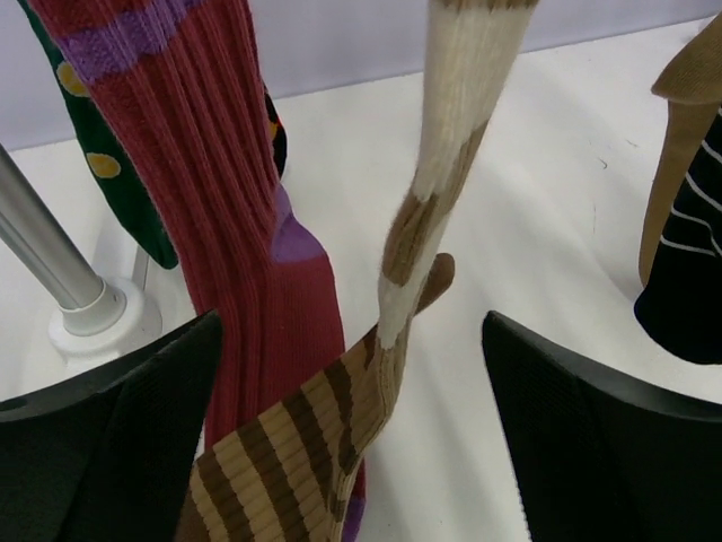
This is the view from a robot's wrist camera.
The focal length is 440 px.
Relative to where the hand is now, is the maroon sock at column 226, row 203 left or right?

Left

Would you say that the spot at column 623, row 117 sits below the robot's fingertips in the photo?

No

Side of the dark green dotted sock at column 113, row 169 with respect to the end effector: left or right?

Left

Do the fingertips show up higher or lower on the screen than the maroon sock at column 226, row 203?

Lower

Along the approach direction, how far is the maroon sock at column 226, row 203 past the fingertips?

32mm

